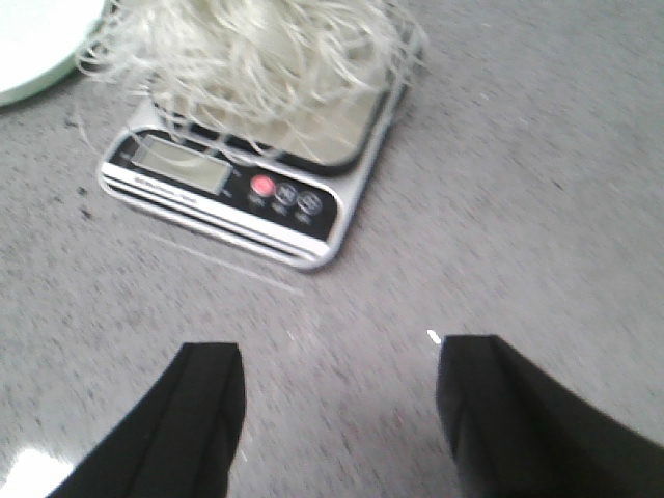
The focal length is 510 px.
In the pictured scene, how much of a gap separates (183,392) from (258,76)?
0.760 ft

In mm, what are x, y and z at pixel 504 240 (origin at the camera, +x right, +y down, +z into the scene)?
(109, 2, 316)

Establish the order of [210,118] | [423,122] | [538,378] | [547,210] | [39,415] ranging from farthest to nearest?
[423,122] > [547,210] > [210,118] > [39,415] > [538,378]

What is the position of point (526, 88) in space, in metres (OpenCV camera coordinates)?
(0.145, -0.109, 0.377)

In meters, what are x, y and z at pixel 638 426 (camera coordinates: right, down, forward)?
(0.161, 0.099, 0.268)

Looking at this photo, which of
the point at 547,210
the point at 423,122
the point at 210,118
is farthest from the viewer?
the point at 423,122

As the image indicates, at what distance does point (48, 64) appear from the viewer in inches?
13.35

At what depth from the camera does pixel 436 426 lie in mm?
263

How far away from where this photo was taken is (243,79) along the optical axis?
0.944 ft

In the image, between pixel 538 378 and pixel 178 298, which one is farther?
pixel 178 298

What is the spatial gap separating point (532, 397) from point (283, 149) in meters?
0.234

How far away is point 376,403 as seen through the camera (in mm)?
267

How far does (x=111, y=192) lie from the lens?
0.297 meters

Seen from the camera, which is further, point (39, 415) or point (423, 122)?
point (423, 122)

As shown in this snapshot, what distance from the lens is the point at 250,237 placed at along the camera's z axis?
0.941 feet

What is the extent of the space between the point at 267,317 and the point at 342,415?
0.218 ft

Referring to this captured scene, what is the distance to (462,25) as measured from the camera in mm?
407

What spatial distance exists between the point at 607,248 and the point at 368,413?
0.180 m

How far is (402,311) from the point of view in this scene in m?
0.291

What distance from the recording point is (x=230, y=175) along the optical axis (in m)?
0.303

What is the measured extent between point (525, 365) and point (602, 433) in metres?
0.021

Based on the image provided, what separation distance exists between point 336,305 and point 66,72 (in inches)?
9.58

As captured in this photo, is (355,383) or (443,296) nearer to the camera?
(355,383)
